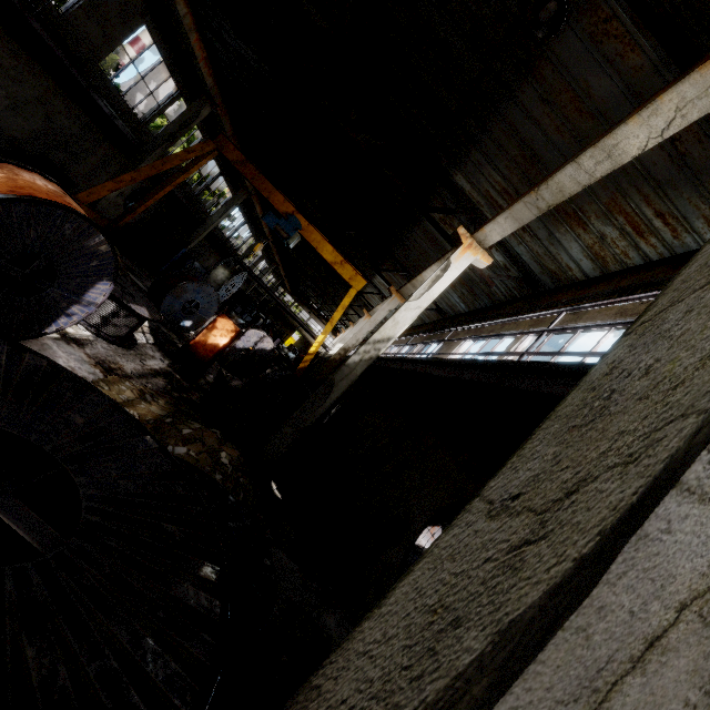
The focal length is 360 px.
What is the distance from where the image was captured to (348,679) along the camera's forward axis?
39.7 inches

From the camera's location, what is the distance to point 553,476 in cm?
101

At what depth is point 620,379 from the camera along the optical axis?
1.10 meters

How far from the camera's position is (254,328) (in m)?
14.0

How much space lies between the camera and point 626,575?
75 centimetres

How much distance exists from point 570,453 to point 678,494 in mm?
270

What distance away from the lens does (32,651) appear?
0.94 meters

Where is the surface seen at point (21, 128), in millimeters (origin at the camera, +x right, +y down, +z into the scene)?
(-13029, -8867, 13875)

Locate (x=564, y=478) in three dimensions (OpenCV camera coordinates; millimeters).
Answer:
(573, 339, 972)

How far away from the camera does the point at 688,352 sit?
979 mm

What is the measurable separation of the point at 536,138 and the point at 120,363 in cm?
997

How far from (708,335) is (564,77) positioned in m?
7.93

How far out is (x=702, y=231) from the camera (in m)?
6.57

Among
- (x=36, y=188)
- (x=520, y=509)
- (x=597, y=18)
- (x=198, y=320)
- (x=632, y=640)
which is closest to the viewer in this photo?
(x=632, y=640)

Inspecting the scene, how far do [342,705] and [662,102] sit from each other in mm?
6219

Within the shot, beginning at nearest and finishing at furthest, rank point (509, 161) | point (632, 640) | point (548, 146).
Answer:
point (632, 640) < point (548, 146) < point (509, 161)

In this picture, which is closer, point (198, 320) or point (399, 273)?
point (198, 320)

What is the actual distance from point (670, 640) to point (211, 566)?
172 centimetres

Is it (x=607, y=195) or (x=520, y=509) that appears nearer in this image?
(x=520, y=509)

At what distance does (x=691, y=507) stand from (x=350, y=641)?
1.01 metres

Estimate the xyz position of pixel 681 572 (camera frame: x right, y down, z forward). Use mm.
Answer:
(704, 470, 765)

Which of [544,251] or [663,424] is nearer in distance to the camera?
[663,424]

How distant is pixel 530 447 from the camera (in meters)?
1.17
